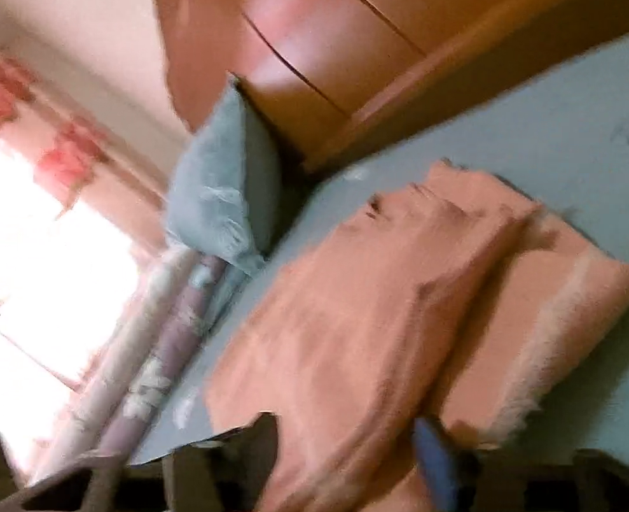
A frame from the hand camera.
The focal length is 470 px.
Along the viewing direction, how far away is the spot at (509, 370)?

13.2 centimeters.

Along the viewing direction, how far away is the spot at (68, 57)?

236.3 centimeters.

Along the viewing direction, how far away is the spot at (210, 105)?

125.1 centimeters.

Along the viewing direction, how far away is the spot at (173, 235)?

122.1 centimeters.

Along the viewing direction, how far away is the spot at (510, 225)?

17.8 centimeters.

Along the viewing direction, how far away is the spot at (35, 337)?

228.9 centimeters.

